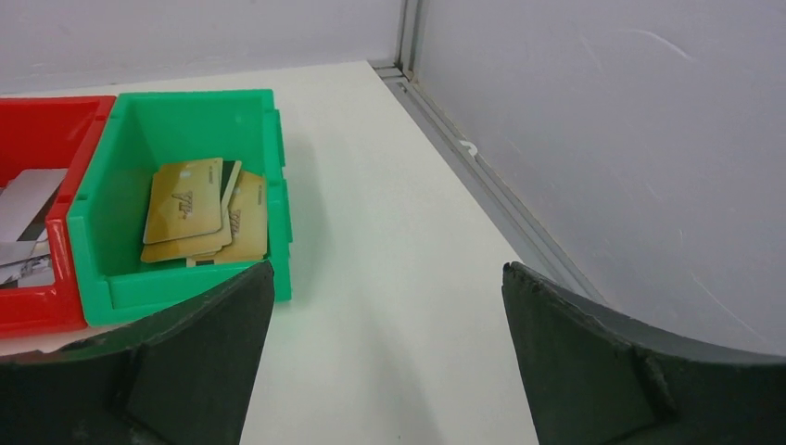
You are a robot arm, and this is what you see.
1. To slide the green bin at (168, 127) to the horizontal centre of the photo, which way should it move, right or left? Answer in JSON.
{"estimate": "right"}
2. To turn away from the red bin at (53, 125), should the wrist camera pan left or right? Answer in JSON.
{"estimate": "right"}
